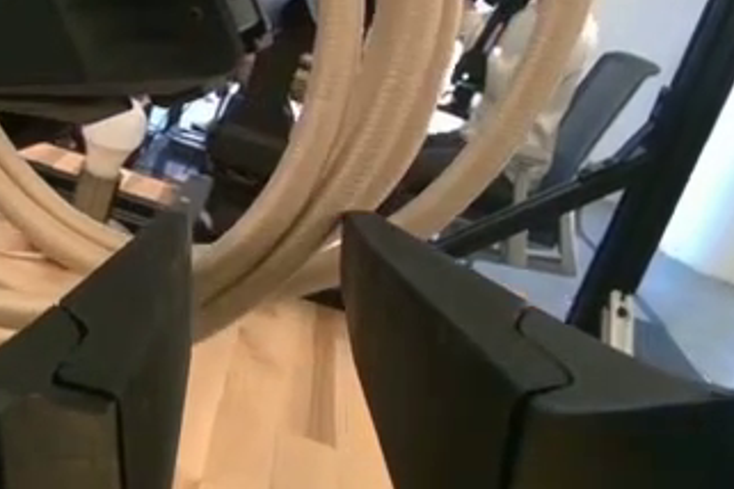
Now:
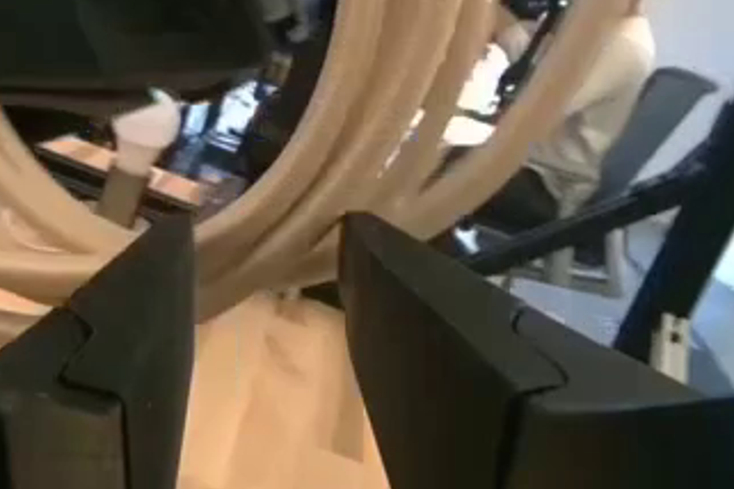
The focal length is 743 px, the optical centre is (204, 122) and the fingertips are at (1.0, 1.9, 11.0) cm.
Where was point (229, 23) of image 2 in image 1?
[205, 35]
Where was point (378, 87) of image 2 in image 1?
[364, 95]
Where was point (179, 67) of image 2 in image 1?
[157, 75]
